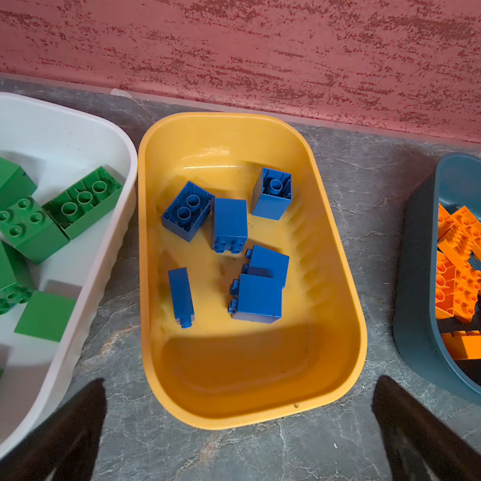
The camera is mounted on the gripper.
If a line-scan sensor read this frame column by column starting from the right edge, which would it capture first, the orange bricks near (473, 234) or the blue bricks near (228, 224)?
the orange bricks
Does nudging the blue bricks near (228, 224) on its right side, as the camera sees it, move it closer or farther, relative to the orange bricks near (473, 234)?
farther
